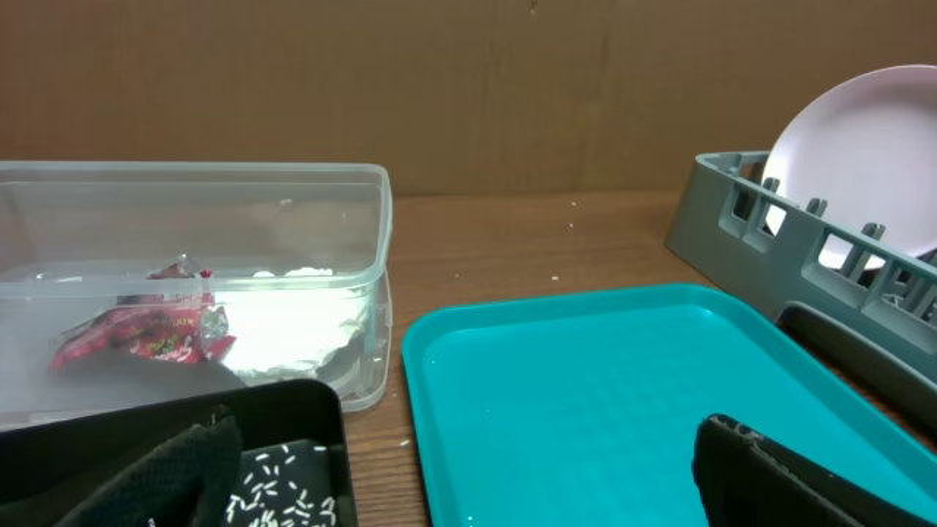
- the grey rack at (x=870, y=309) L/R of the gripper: right
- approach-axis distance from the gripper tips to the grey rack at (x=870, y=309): 228 mm
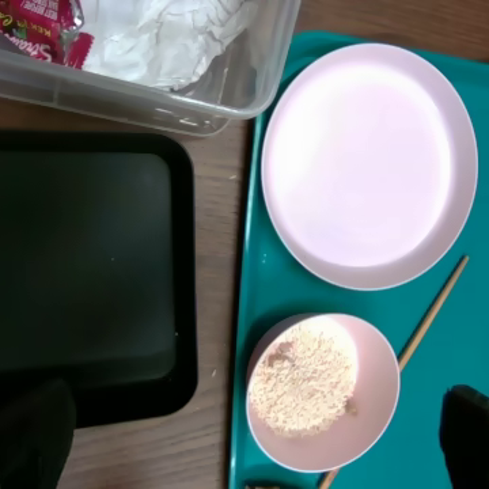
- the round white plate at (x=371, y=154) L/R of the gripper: right
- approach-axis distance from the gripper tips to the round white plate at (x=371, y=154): 277 mm
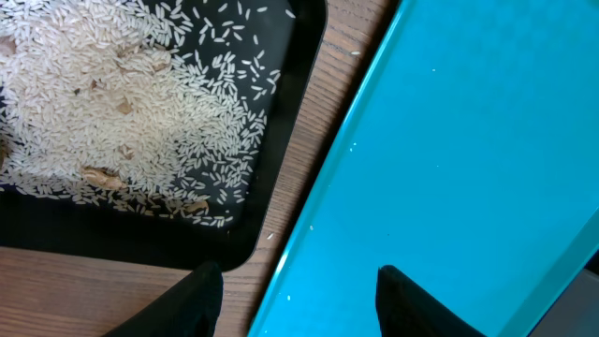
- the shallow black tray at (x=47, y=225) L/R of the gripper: left
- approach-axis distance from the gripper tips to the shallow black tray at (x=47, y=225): 84 mm
